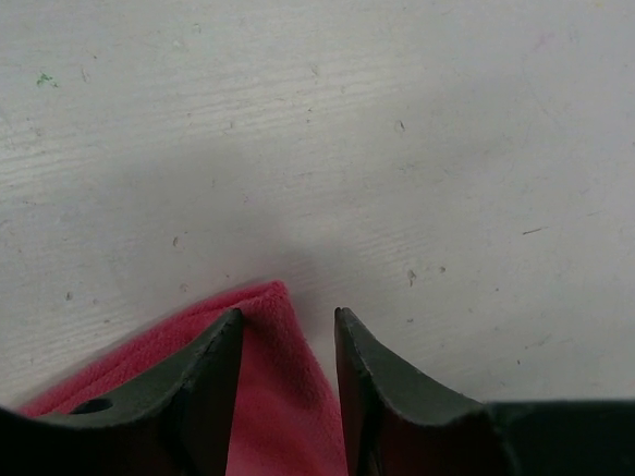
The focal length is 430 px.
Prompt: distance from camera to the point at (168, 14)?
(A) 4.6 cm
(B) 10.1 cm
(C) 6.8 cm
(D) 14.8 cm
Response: (D)

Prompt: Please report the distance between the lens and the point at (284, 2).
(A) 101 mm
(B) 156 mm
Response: (B)

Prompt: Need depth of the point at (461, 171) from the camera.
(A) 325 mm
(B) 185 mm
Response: (B)

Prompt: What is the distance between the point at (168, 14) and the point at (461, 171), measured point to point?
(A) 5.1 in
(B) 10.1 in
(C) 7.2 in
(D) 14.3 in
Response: (A)

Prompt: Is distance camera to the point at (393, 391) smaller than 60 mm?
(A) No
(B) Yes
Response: (A)

